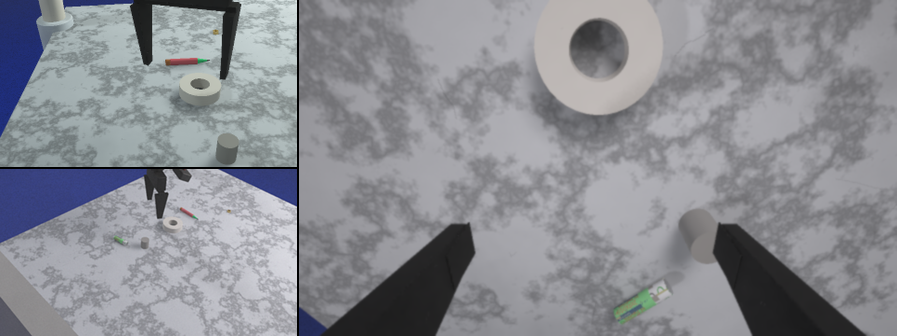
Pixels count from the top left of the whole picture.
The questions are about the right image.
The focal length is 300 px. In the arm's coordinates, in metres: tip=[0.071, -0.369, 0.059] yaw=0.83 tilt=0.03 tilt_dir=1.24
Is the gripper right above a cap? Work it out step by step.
Cap: at (699, 234)
Spot straight below the gripper: (591, 162)
Error right in the image ≈ 0.070 m
Error up in the image ≈ -0.040 m
Image right, in the arm's axes = (cos(yaw), sin(yaw)) = (cos(0.83), sin(0.83)) = (0.675, 0.738)
Image up, in the arm's axes = (-sin(yaw), cos(yaw)) = (-0.738, 0.675)
Move = error right × image right + error up × image up = 0.070 × (0.675, 0.738) + (-0.040) × (-0.738, 0.675) = (0.077, 0.025) m
New position = tip + move = (0.071, -0.369) + (0.077, 0.025) = (0.148, -0.344) m
Distance to move = √(0.077² + 0.025²) = 0.081 m
Lined up (within 0.02 m)? 0.081 ≥ 0.02, so no
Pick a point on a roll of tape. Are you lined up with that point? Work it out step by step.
Roll of tape: at (615, 88)
Spot straight below the gripper: (591, 162)
Error right in the image ≈ 0.014 m
Error up in the image ≈ 0.052 m
Image right, in the arm's axes = (cos(yaw), sin(yaw)) = (cos(0.83), sin(0.83)) = (0.675, 0.738)
Image up, in the arm's axes = (-sin(yaw), cos(yaw)) = (-0.738, 0.675)
Move = error right × image right + error up × image up = 0.014 × (0.675, 0.738) + 0.052 × (-0.738, 0.675) = (-0.029, 0.045) m
New position = tip + move = (0.071, -0.369) + (-0.029, 0.045) = (0.042, -0.324) m
Distance to move = √((-0.029)² + 0.045²) = 0.054 m
Lined up (within 0.02 m)? 0.054 ≥ 0.02, so no
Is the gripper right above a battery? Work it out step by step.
Battery: at (643, 301)
Spot straight below the gripper: (591, 162)
Error right in the image ≈ 0.041 m
Error up in the image ≈ -0.114 m
Image right, in the arm's axes = (cos(yaw), sin(yaw)) = (cos(0.83), sin(0.83)) = (0.675, 0.738)
Image up, in the arm's axes = (-sin(yaw), cos(yaw)) = (-0.738, 0.675)
Move = error right × image right + error up × image up = 0.041 × (0.675, 0.738) + (-0.114) × (-0.738, 0.675) = (0.112, -0.047) m
New position = tip + move = (0.071, -0.369) + (0.112, -0.047) = (0.183, -0.416) m
Distance to move = √(0.112² + (-0.047)²) = 0.121 m
Lined up (within 0.02 m)? 0.121 ≥ 0.02, so no
